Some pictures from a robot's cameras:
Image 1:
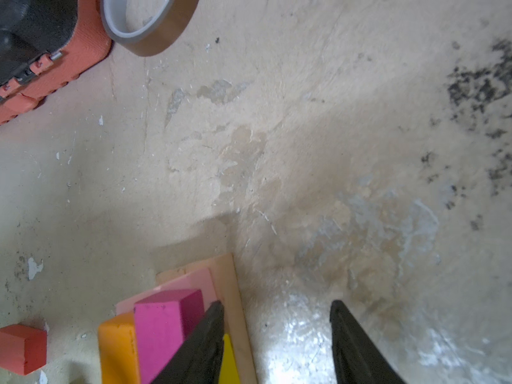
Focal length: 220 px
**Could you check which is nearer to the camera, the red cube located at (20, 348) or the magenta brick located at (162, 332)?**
magenta brick

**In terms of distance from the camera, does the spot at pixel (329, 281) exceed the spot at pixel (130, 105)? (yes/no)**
No

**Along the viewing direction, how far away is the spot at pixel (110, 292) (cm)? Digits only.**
18.5

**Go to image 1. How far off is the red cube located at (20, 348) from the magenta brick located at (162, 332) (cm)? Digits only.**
21.7

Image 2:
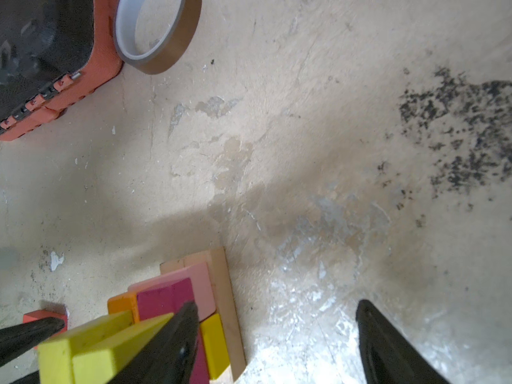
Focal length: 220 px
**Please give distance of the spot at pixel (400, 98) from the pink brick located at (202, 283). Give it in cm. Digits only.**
14.8

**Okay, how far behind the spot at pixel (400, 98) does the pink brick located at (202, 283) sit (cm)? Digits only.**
2.9

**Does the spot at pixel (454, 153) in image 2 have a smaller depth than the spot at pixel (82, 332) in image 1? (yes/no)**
Yes

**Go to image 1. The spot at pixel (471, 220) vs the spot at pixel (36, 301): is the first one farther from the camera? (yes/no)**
No

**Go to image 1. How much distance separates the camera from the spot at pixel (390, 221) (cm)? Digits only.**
9.6

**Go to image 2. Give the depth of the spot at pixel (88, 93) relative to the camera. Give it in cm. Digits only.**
24.9

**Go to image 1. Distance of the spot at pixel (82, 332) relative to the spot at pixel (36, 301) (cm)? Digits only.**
7.9

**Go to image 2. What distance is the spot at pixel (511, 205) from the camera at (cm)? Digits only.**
8.3

